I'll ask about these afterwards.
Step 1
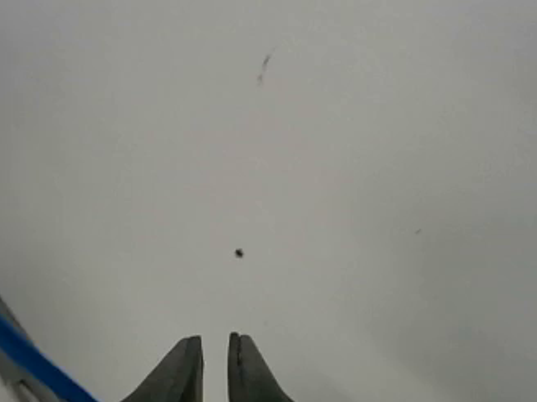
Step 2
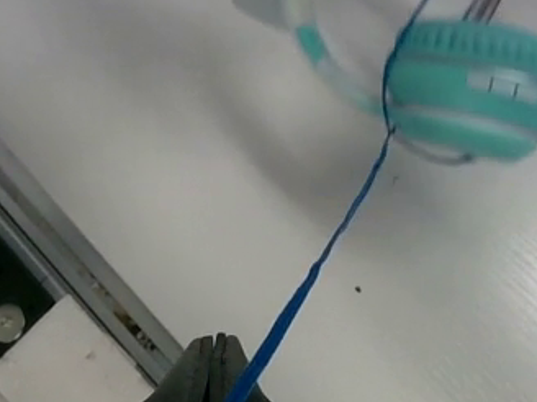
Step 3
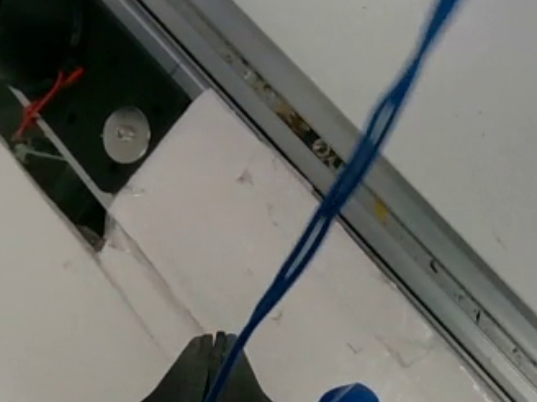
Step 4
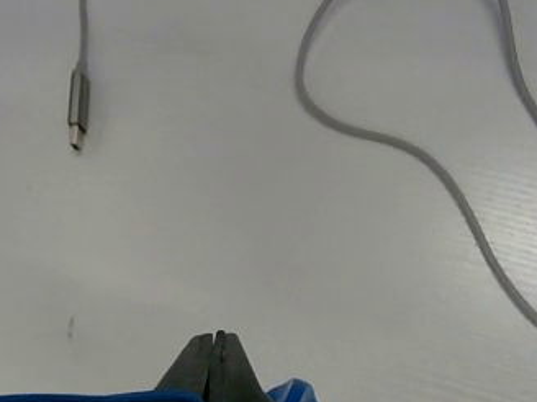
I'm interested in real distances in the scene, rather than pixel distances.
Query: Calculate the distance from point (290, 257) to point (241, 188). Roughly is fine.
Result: approximately 49 mm
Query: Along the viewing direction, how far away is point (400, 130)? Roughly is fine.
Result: approximately 346 mm
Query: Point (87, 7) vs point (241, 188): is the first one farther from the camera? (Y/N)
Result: Y
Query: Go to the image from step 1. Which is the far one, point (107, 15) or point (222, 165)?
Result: point (107, 15)
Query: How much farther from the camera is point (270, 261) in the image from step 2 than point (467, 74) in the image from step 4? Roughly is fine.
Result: 113 mm
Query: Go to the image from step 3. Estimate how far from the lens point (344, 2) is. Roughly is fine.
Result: approximately 305 mm
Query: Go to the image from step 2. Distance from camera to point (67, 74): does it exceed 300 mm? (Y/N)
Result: Y
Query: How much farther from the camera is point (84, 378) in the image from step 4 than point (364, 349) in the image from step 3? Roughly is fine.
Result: 62 mm
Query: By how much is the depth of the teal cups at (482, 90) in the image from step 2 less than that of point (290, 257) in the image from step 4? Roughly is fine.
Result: 52 mm
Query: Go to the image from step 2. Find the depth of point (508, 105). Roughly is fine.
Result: approximately 290 mm
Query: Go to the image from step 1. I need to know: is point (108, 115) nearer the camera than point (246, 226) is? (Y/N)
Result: N
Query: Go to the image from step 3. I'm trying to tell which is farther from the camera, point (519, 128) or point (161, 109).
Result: point (161, 109)
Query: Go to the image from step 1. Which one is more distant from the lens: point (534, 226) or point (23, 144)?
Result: point (23, 144)
